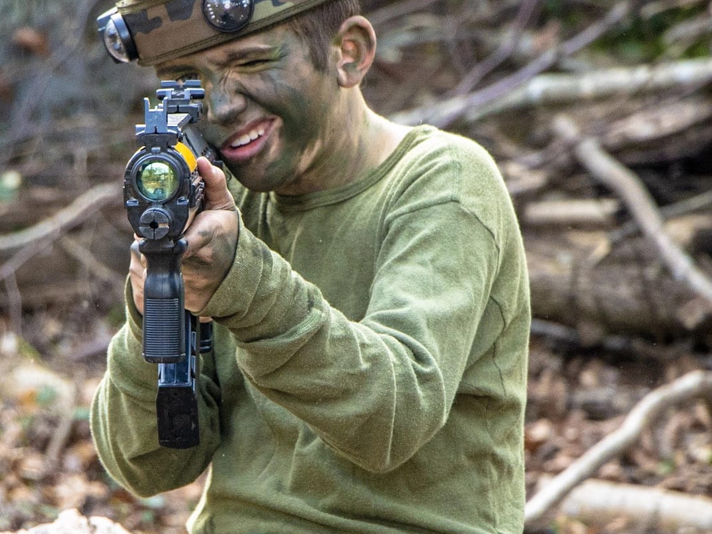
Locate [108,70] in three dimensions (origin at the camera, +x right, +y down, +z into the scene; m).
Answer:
(-1.39, -1.10, 14.51)

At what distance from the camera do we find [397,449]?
405 centimetres

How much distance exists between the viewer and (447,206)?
14.4ft

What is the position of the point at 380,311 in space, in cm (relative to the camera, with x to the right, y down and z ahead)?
(4, 7, 412)

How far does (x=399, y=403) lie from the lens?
3933 millimetres

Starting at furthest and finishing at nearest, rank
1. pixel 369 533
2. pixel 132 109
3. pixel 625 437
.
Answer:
pixel 132 109
pixel 625 437
pixel 369 533

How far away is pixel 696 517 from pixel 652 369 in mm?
2567

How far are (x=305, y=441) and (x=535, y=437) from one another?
6.16 metres

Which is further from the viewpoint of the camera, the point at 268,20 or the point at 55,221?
the point at 55,221

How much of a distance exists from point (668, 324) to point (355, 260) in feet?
22.2

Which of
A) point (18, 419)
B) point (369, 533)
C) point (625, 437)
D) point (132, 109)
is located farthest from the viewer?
point (132, 109)

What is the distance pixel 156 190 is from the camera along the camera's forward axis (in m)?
3.64

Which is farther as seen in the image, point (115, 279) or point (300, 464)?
point (115, 279)

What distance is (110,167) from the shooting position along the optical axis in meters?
13.3

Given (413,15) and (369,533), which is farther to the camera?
(413,15)

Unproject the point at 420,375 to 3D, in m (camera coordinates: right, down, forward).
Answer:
(0.10, 0.17, 4.00)

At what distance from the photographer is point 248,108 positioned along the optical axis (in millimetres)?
4532

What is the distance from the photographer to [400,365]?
393 cm

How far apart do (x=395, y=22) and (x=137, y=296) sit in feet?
36.5

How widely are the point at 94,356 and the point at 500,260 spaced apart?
7.36 meters

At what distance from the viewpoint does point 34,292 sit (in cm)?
1289

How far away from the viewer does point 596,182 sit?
12355 mm

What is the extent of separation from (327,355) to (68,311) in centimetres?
910
